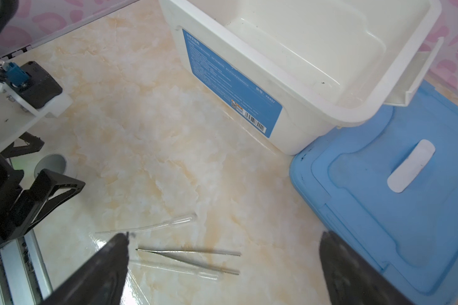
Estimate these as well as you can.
If the aim is to nudge the tweezers at pixel (164,253) so it ends up nearer the blue lid at pixel (423,232), should the gripper contact the tweezers at pixel (164,253) on its right or left side from the camera's perspective?
=> Left
Between the claim that the blue lid at pixel (423,232) is further left than the tweezers at pixel (164,253) and the claim that the tweezers at pixel (164,253) is further left than the blue lid at pixel (423,232), which is correct, the second claim or the first claim?
=> The second claim
